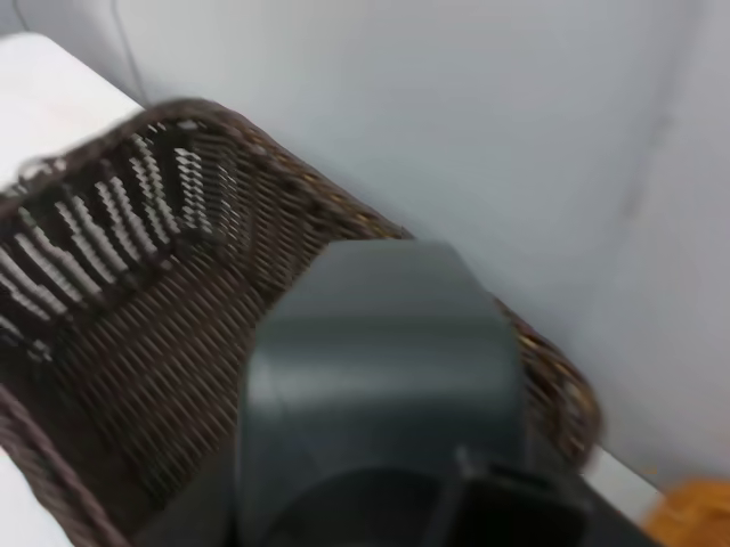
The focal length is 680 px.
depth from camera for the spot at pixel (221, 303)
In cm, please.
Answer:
The depth is 42.5 centimetres.
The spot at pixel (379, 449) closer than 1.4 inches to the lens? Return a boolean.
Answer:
false
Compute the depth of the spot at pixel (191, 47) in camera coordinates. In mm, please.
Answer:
470 millimetres from the camera.
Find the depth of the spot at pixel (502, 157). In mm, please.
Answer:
Somewhere near 308 millimetres.
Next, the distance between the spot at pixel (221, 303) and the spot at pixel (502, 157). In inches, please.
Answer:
I'd say 8.0 inches.
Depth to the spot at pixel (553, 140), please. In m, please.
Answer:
Roughly 0.279 metres.
